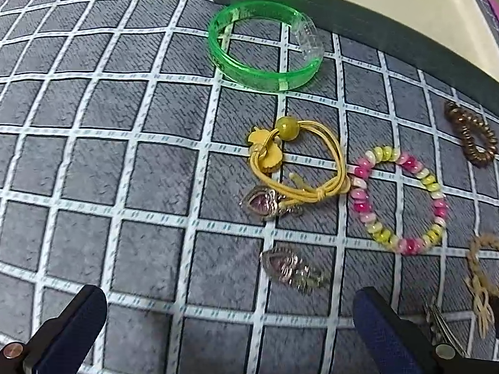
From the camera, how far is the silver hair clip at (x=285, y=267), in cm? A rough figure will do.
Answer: 14
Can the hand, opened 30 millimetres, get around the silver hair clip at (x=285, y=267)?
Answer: yes
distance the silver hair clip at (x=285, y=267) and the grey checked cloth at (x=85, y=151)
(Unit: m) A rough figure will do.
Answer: 0.12
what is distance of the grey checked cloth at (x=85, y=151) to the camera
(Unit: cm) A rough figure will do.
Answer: 15
